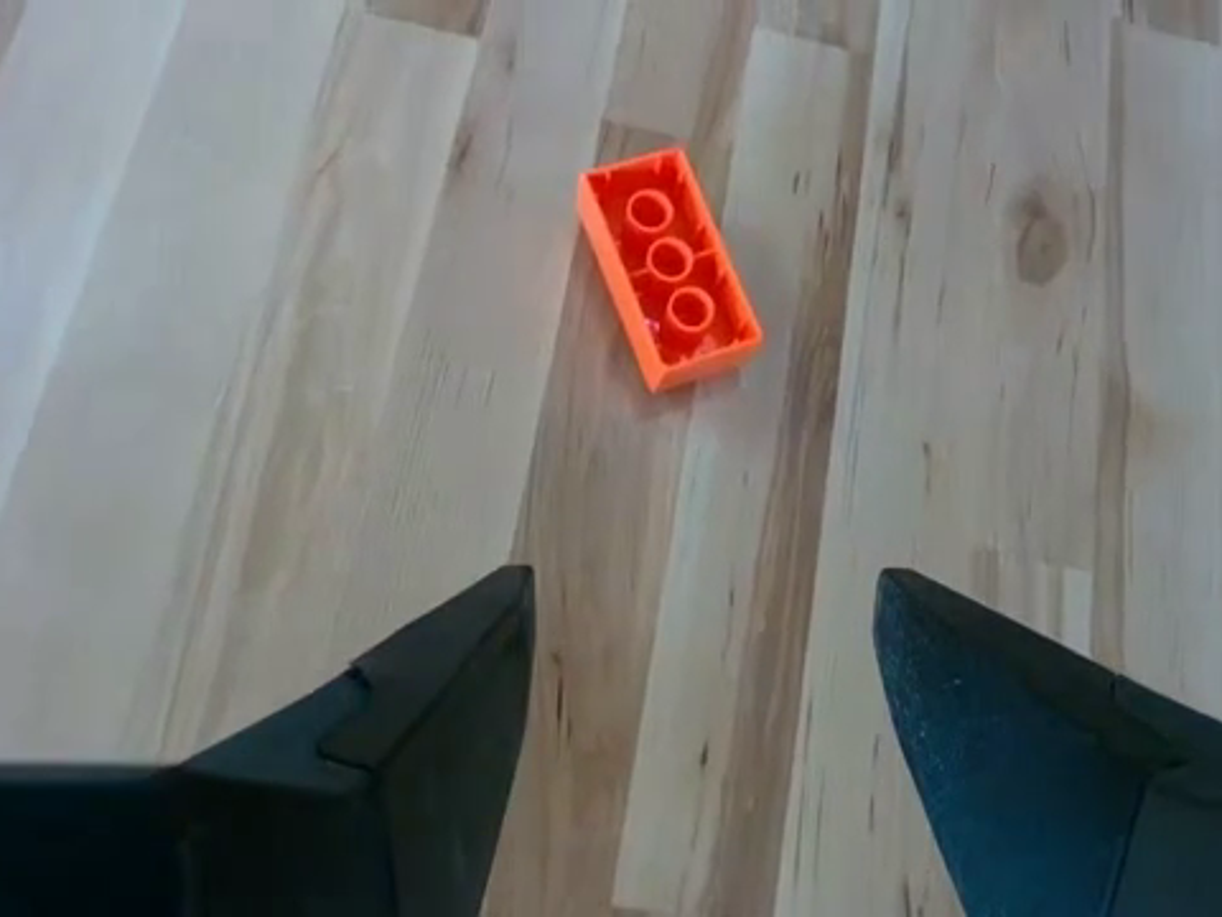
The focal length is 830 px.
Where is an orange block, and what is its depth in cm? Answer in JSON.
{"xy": [670, 235], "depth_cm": 24.4}
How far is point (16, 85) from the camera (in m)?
0.244
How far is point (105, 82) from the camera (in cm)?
24.8
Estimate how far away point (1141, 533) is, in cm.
26.1
